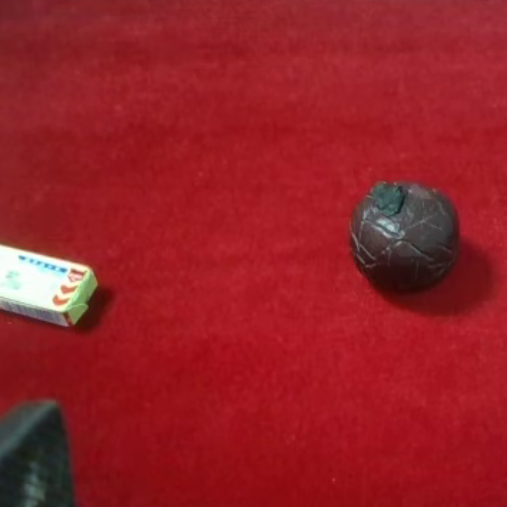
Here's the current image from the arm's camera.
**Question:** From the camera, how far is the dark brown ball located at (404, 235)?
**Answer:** Around 17.1 inches.

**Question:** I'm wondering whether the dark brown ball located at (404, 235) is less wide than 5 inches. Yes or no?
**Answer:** yes

